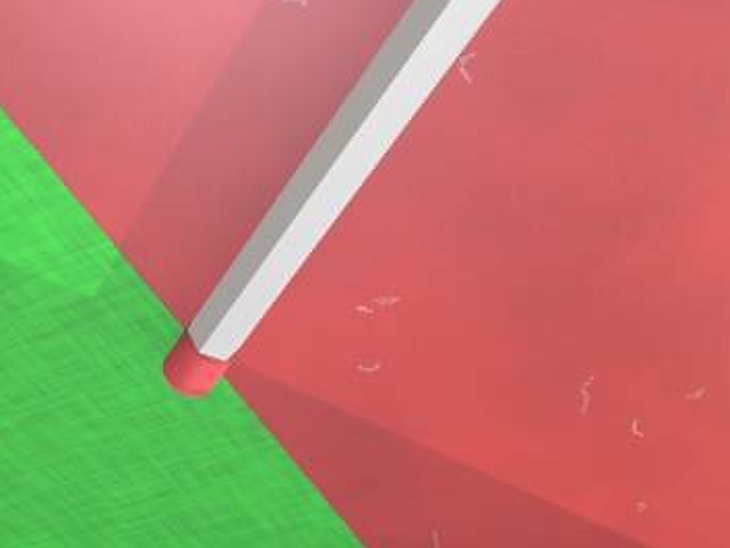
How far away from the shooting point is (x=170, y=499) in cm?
22.9

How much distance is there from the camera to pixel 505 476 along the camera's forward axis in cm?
22.7

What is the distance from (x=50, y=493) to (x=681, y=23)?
149 mm

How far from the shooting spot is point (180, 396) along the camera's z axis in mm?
205

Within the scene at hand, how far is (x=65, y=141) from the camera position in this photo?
163 mm

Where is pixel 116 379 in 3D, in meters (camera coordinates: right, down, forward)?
(-0.044, 0.019, 0.201)

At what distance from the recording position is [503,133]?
0.165 metres

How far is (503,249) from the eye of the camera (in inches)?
7.14

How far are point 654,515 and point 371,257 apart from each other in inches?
3.86

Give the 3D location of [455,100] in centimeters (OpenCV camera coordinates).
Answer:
(1.3, -2.4, 16.0)

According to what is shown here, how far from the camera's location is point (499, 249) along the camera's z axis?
0.595 ft

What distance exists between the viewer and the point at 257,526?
0.237 m
